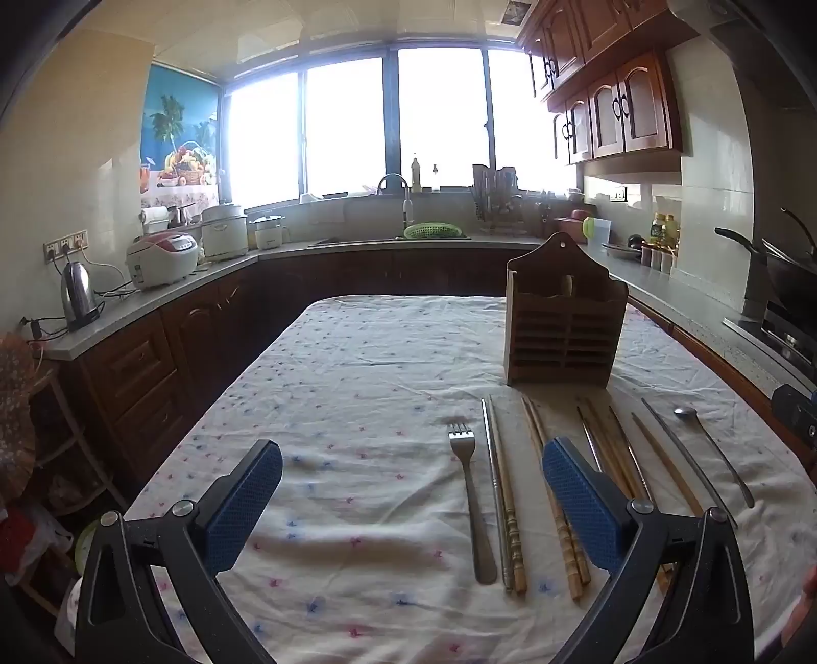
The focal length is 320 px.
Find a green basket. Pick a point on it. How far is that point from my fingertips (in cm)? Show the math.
Where the fingertips would meet: pixel (413, 431), depth ~ 13.1 cm
Green basket: pixel (435, 229), depth ~ 145.3 cm
Ahead = object depth - fingertip depth = 145.3 - 13.1 = 132.2 cm
Right of the fingertips ~ 10.5 cm
Down from the fingertips ~ -62.0 cm
Straight-line distance = sqrt(ahead**2 + right**2 + down**2) = sqrt(132.2**2 + 10.5**2 + (-62.0)**2) = 146.4 cm
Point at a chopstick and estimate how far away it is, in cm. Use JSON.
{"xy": [520, 584], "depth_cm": 15.1}
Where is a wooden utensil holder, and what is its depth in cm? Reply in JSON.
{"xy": [566, 305], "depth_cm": 32.7}
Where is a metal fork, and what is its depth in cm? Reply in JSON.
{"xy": [460, 436], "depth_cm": 28.1}
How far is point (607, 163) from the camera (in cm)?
121.7
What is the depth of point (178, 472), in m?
0.24
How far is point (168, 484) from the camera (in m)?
0.22
